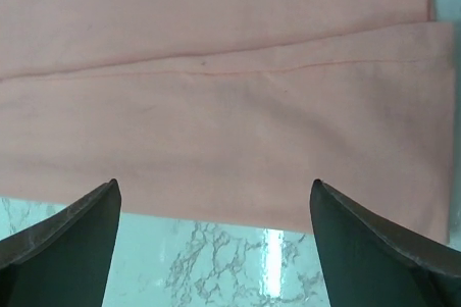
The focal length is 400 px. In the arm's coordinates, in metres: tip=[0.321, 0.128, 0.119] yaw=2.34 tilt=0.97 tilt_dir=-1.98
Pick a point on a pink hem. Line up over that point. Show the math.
Pink hem: at (201, 147)
Spot straight below the gripper: (301, 172)
Error right in the picture ≈ -0.070 m
Error up in the picture ≈ 0.015 m
Picture right, in the arm's axes = (cos(yaw), sin(yaw)) = (cos(2.34), sin(2.34)) = (-0.696, 0.718)
Picture up, in the arm's axes = (-sin(yaw), cos(yaw)) = (-0.718, -0.696)
Move = error right · picture right + error up · picture up = -0.070 · (-0.696, 0.718) + 0.015 · (-0.718, -0.696) = (0.038, -0.061) m
Target = tip + move = (0.321, 0.128) + (0.038, -0.061) = (0.359, 0.067) m
Length of the move = √(0.038² + (-0.061)²) = 0.072 m
Lined up already (within 0.02 m)? 0.072 ≥ 0.02, so no
